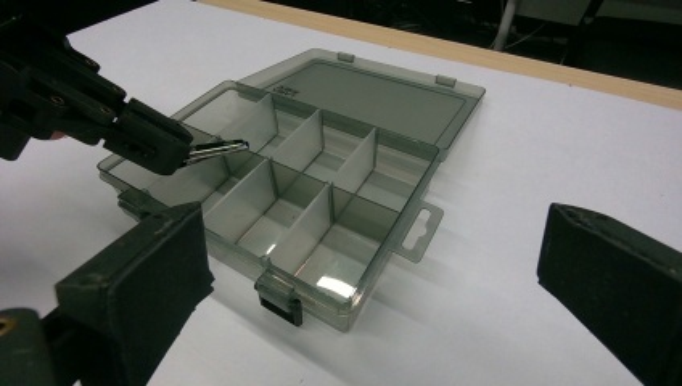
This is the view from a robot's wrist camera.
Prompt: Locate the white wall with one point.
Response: I can't see the white wall here.

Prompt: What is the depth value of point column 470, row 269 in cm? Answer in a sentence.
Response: The camera is separated from point column 470, row 269 by 21.9 cm.

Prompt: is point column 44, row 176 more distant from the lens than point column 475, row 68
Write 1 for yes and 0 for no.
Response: 0

